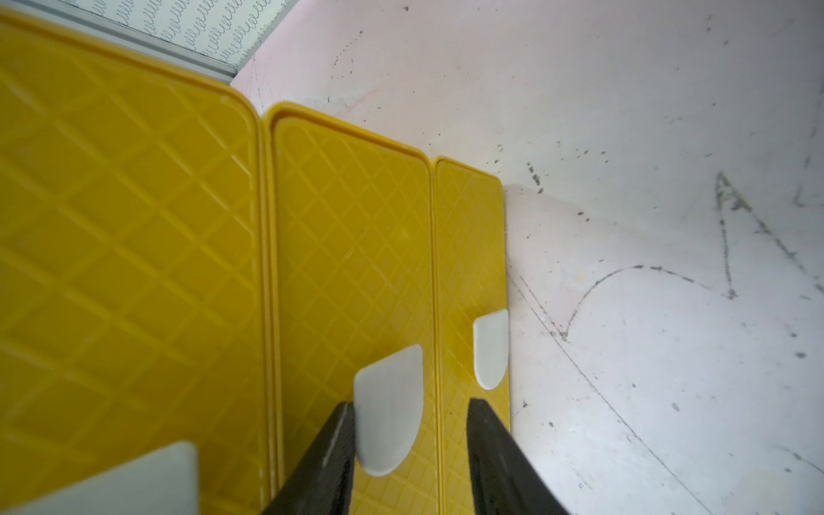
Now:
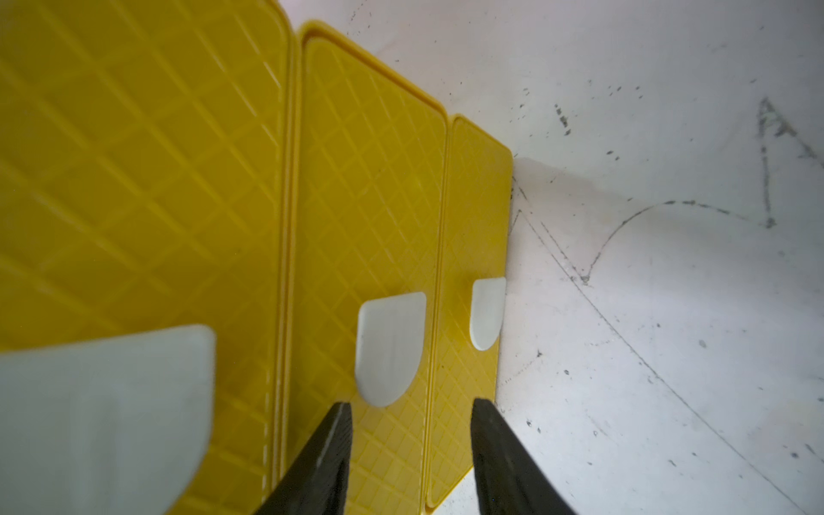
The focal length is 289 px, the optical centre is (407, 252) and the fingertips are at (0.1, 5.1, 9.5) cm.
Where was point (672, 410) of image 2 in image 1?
[651, 469]
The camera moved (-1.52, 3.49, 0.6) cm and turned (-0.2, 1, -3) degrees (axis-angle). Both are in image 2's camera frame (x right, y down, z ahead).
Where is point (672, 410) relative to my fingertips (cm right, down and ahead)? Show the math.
Match in image 1: (651, 469)
Lens distortion: small
Corrected for the turn = (651, 469) rotated by (0.2, -1, 3) degrees = (630, 477)
Shift in y = 477 − 410 = 67 px
Pixels from centre = 477 − 252 = 225 px
Depth = (focal length × move down − pixels from centre × move ahead) ÷ shift = (289 × 3.49 − 225 × 0.6) ÷ 67 = (1008.61 − 135) ÷ 67 = 873.61 ÷ 67 = 13.0 cm
Right of the camera ≈ 11.9 cm
Down from the camera ≈ 6.6 cm
Offset = (right, down, depth) − fingertips = (11.9, 6.6, 13.0) − (0.1, 5.1, 9.5) = (11.8, 1.5, 3.5) cm
Would the fingertips close on that exact spot? no
